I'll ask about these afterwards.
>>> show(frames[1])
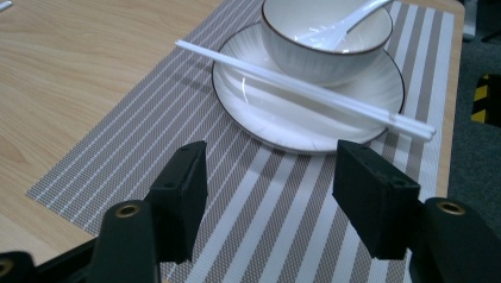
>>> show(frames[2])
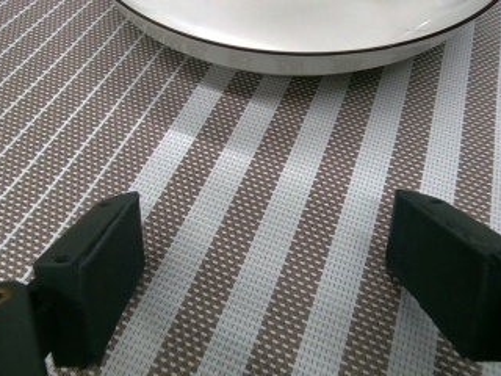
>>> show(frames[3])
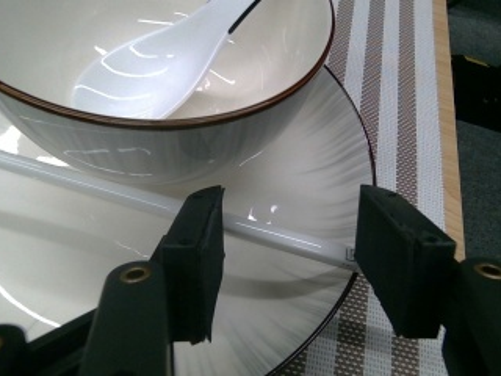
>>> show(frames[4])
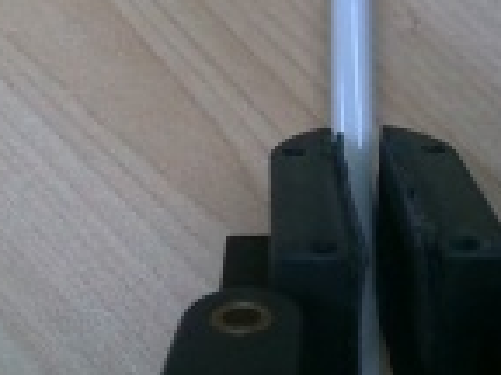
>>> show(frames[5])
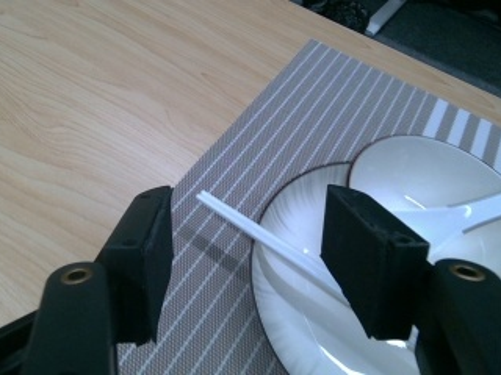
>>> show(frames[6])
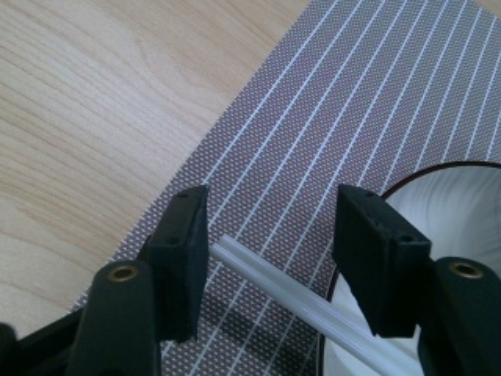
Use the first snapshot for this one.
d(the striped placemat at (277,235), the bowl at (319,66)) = 137 millimeters
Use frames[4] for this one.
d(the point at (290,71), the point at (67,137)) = 36 millimeters
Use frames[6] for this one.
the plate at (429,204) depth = 157 millimeters
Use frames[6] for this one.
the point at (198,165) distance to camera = 155 millimeters
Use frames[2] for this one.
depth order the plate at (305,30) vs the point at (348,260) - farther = The plate at (305,30)
